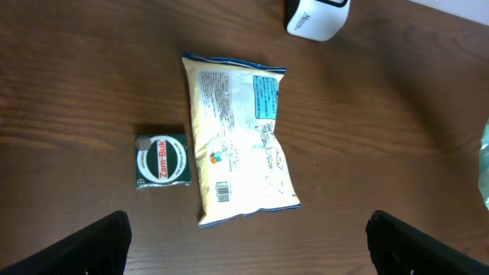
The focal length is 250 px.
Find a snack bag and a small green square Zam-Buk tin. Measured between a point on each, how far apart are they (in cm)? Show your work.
Snack bag: at (245, 182), depth ≈ 30.6 cm
Small green square Zam-Buk tin: at (162, 149), depth ≈ 29.5 cm
Difference in the image plane ≈ 10.7 cm
Depth difference = 30.6 - 29.5 = 1.1 cm
Straight-line distance = sqrt(difference in the image plane^2 + depth difference^2) = sqrt(10.7^2 + 1.1^2) = 10.8 cm
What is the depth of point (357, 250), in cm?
39.6
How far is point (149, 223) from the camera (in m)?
0.300
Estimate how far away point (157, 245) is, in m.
0.299
